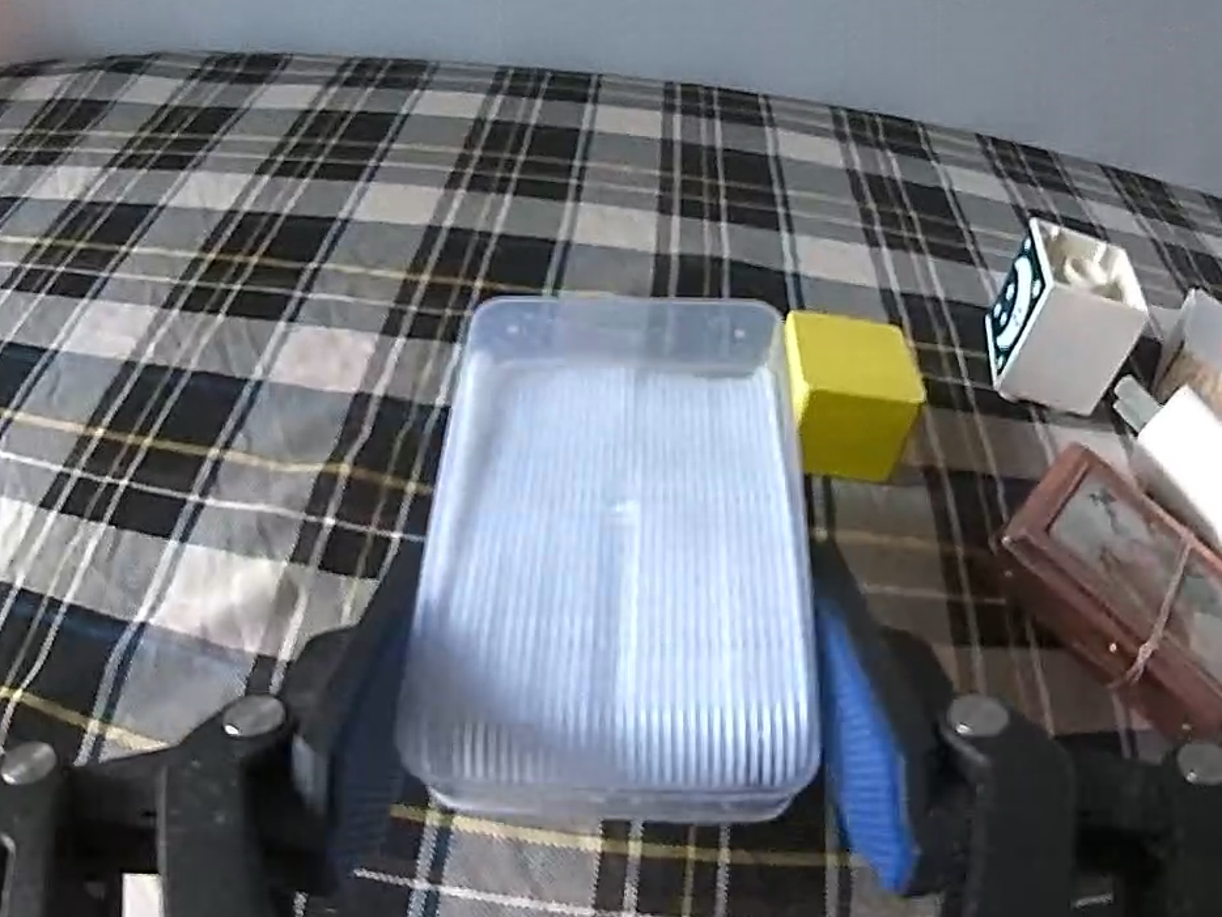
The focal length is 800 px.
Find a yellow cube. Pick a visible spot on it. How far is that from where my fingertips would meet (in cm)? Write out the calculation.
Where the fingertips would meet: at (615, 570), depth ≈ 13.1 cm
Yellow cube: at (856, 410), depth ≈ 16.4 cm
Forward = object depth - fingertip depth = 16.4 - 13.1 = 3.3 cm
Right of the fingertips ≈ 5.1 cm
Down from the fingertips ≈ -2.4 cm
Straight-line distance = √(forward² + right² + down²) = √(3.3² + 5.1² + (-2.4)²) = 6.5 cm
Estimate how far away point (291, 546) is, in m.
0.152
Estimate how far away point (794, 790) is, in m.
0.084
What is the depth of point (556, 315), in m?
0.129
